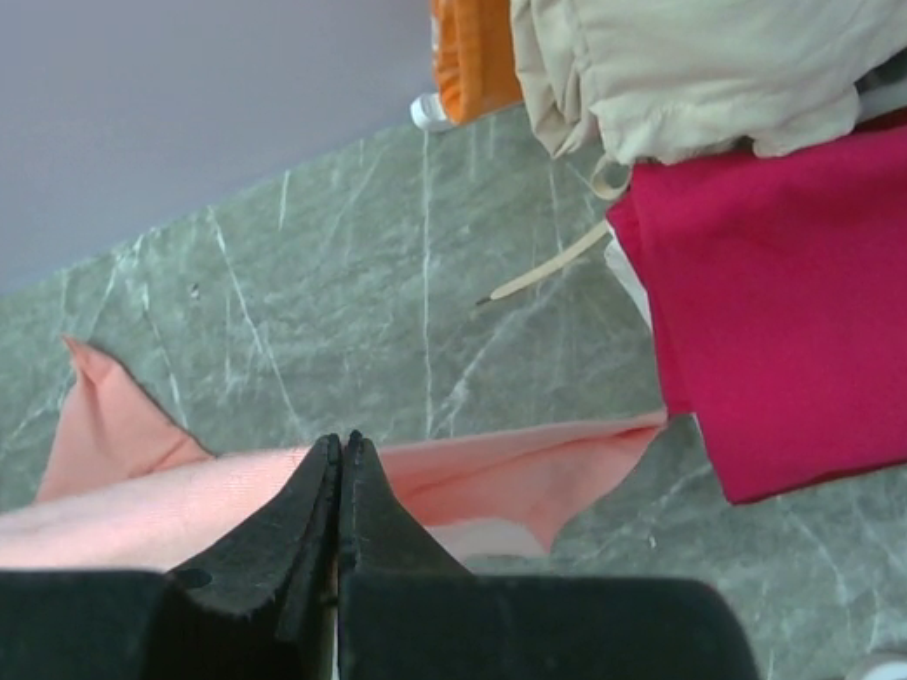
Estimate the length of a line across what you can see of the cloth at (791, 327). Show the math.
Real size ≈ 20.3 cm
Opposite edges: (758, 159), (822, 479)
Apparent size = √((822 - 758)² + (479 - 159)²) = 326 px
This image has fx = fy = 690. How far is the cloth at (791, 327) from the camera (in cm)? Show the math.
Depth = focal length × real size / apparent size = 690 × 20.3 / 326 = 43.0 cm
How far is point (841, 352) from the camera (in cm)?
41.5
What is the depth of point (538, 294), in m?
0.569
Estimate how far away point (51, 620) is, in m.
0.033
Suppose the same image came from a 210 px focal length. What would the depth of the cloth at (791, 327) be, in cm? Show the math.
Depth = focal length × real size / apparent size = 210 × 20.3 / 326 = 13.1 cm
